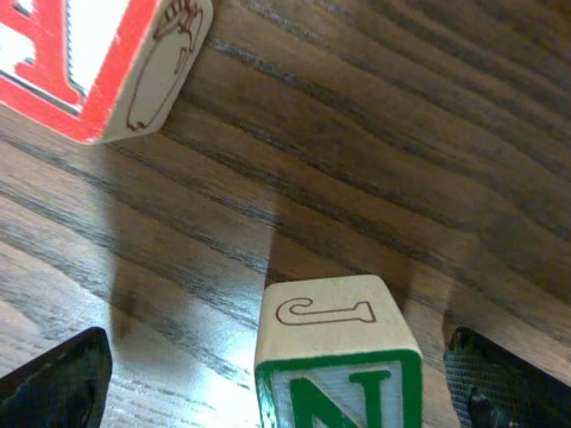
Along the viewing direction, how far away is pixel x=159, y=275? 9.5 centimetres
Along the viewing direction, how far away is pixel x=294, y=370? 6.7 centimetres
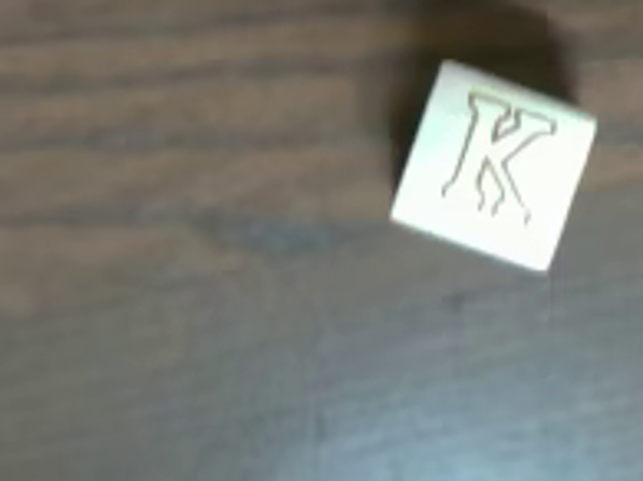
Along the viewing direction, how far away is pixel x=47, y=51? 22.5 centimetres
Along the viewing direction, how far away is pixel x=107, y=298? 22.8 centimetres
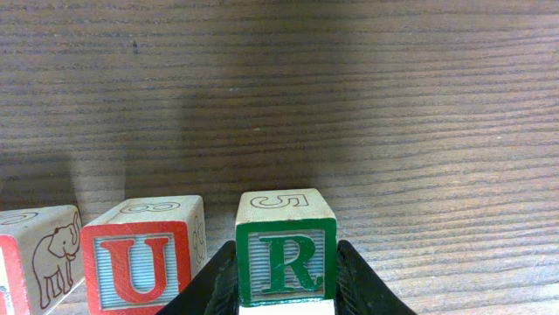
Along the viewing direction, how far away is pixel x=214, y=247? 11.5 centimetres
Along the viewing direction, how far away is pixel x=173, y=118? 10.8 centimetres
